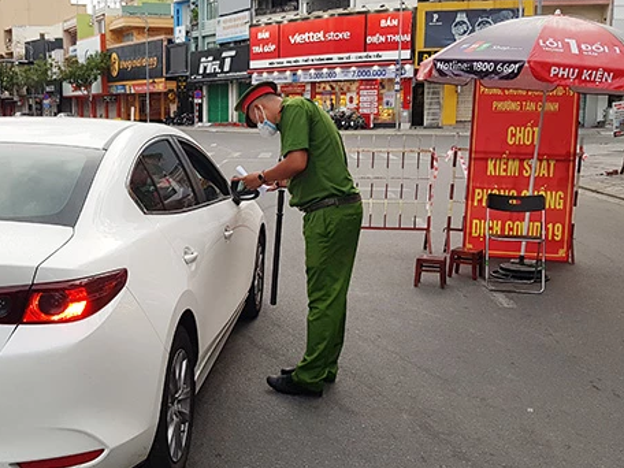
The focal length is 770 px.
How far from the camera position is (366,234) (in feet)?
34.6

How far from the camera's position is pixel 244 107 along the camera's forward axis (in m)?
4.64

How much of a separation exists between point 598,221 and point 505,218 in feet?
13.9

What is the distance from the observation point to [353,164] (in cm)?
2152

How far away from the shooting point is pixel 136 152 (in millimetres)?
3774

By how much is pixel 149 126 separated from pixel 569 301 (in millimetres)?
4526

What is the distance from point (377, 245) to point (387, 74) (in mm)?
37763

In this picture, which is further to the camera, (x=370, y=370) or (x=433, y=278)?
(x=433, y=278)

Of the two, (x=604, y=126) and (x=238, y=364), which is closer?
(x=238, y=364)

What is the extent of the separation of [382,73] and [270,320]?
136ft

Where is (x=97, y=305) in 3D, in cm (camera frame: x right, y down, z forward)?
(-77, 26, 275)

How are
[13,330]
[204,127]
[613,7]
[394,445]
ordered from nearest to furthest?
[13,330], [394,445], [613,7], [204,127]

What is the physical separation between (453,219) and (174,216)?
8.36 metres

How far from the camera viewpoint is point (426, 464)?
3.79 meters

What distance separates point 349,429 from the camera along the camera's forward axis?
165 inches

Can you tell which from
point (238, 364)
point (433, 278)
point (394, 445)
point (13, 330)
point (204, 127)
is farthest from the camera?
point (204, 127)

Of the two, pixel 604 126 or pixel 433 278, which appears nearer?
pixel 433 278

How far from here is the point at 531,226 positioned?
877 centimetres

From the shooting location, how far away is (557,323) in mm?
6459

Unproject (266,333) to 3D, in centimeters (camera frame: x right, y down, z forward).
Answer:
(-35, 75, 584)

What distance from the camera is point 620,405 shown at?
467 cm

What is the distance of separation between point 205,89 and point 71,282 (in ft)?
194

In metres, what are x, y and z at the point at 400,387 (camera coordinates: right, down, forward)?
(0.55, 0.96, 4.83)
